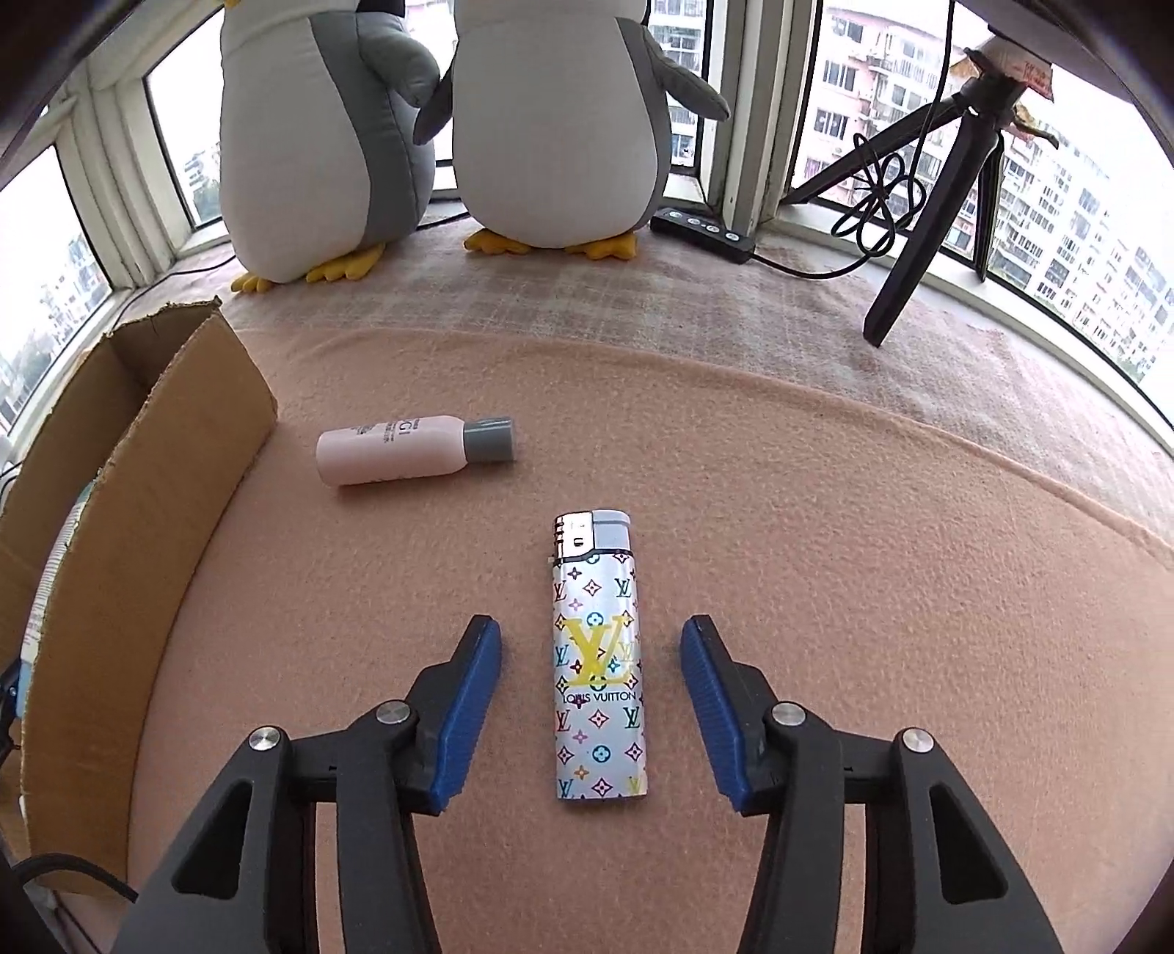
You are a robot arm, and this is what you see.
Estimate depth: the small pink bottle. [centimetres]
14.0

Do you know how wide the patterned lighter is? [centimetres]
2.2

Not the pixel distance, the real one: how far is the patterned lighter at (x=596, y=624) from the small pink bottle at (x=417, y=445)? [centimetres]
8.1

